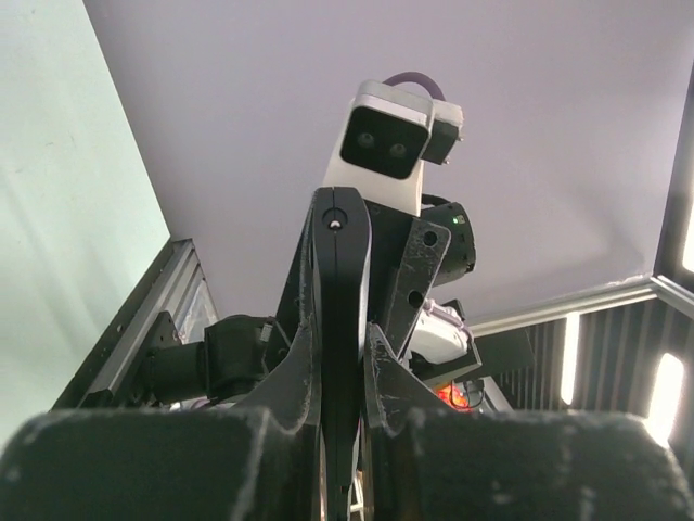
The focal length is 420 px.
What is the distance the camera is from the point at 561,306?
890 mm

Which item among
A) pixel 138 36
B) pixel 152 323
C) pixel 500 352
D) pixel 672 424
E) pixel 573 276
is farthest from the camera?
pixel 672 424

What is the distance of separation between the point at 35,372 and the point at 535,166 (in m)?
0.766

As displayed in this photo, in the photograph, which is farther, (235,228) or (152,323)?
(235,228)

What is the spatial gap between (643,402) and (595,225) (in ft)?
8.048

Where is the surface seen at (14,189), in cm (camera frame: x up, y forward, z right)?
(5.8, 32.6, -26.1)

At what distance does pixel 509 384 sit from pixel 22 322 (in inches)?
191.95

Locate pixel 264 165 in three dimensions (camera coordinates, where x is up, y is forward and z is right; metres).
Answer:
(0.162, 0.696, -0.143)

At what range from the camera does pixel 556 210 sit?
806mm

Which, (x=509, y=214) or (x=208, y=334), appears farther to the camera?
(x=509, y=214)

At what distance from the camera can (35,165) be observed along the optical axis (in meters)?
0.356

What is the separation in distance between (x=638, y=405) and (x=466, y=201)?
2739mm

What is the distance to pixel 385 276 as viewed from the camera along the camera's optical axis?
0.230 meters

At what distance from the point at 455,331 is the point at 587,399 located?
3363 millimetres

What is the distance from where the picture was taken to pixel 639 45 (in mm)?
687

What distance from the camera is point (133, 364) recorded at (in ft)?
1.452

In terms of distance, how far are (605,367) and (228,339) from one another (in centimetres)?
320.0

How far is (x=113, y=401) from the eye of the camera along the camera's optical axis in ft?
1.278

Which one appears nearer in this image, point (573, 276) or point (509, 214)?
point (509, 214)

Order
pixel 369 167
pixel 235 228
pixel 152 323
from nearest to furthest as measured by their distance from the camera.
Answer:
pixel 369 167 → pixel 152 323 → pixel 235 228

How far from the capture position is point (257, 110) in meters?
0.656

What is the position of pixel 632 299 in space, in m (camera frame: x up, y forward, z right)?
(-0.075, 0.898, 0.604)

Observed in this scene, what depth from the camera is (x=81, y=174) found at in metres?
0.428
